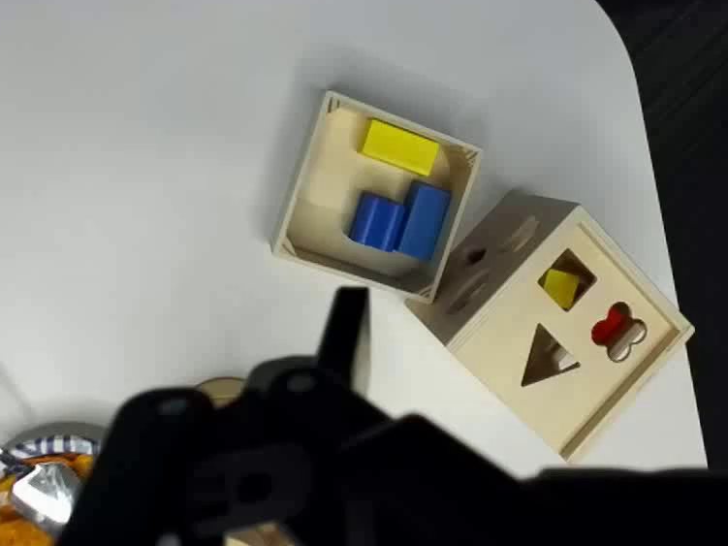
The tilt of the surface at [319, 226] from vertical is 87°.
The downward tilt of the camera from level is 76°.
